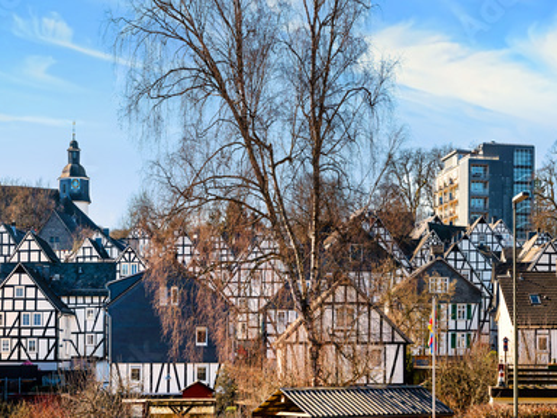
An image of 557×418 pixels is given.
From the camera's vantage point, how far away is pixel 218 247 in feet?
91.5

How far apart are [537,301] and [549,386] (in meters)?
23.0

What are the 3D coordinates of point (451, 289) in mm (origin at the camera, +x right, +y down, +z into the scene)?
(8979, 4181, 64761)

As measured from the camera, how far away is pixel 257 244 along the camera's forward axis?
1110 inches

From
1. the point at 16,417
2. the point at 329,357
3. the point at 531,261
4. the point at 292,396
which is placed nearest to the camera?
the point at 292,396

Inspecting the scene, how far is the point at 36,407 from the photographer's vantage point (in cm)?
4691

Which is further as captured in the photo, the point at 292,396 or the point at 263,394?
the point at 263,394

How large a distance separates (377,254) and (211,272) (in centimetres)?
482

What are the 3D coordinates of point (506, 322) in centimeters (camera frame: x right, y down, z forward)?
(1049, 525, 5721)

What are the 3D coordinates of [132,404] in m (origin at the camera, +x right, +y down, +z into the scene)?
(-4.98, 6.70, 43.86)

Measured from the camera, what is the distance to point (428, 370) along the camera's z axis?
45.4m

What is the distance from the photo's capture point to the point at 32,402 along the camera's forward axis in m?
51.9

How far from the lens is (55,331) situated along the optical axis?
6901 cm

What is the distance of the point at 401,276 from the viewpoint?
63.7 metres

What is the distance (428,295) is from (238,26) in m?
34.4

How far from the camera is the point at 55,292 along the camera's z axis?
72.5 metres

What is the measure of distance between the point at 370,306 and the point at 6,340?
1640 inches

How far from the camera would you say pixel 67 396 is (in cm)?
4375

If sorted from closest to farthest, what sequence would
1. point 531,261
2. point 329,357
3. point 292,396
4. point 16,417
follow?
point 292,396
point 329,357
point 16,417
point 531,261

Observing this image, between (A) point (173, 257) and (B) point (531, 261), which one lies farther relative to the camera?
(B) point (531, 261)

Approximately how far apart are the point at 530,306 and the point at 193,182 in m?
34.8

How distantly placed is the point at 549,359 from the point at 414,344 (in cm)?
1020

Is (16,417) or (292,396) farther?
(16,417)
